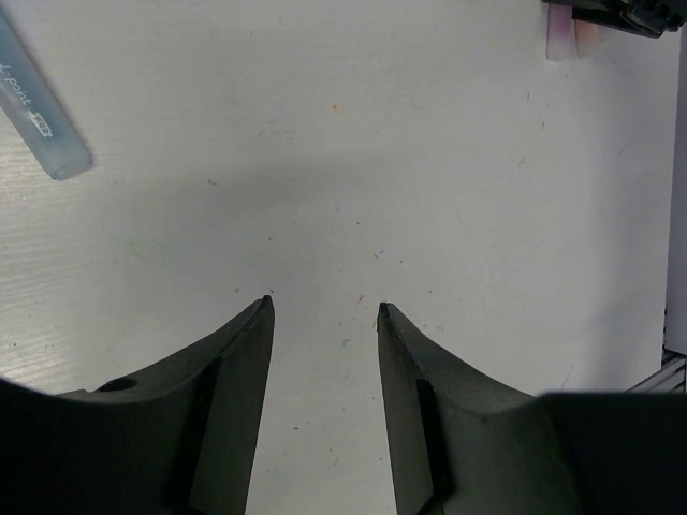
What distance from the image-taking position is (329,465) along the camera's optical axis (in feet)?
1.169

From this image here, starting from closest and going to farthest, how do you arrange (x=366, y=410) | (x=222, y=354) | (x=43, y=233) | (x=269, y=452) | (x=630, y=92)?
(x=222, y=354) → (x=43, y=233) → (x=269, y=452) → (x=366, y=410) → (x=630, y=92)

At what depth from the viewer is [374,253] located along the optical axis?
347mm

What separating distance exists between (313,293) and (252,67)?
0.166 meters

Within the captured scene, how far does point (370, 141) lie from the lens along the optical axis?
33.0cm

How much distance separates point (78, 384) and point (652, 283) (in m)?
0.678

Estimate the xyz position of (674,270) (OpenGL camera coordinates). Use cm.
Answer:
(50.8, -1.6, -63.4)

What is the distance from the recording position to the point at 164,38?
0.824 feet

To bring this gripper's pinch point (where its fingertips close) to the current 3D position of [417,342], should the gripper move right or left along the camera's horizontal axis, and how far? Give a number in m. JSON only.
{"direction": "right", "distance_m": 0.024}

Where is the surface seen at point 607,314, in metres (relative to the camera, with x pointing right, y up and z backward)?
(0.340, -0.070, -0.534)

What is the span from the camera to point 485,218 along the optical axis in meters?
0.403

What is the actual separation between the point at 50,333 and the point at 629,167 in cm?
60.9

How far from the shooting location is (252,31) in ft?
0.902

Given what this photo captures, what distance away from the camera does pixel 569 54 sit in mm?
428

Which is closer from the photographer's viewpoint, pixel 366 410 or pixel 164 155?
pixel 164 155

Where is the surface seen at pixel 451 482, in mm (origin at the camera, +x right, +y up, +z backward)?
(16, -32, -60)

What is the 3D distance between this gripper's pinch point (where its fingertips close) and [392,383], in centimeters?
4.8

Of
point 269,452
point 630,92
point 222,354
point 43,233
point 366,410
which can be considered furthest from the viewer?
point 630,92

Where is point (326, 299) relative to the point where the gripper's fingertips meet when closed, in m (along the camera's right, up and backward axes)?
(-0.006, -0.013, -0.182)

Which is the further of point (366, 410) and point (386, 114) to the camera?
point (366, 410)

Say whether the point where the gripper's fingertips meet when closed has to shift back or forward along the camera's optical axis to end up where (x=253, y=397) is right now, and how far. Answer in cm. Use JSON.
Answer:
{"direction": "back", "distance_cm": 2.9}

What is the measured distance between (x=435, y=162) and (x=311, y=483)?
29.2 centimetres

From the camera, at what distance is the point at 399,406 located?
0.095 metres

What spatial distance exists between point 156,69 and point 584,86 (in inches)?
16.80

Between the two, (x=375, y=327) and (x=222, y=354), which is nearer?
(x=222, y=354)

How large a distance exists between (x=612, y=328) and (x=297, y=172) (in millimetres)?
481

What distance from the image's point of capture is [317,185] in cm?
31.4
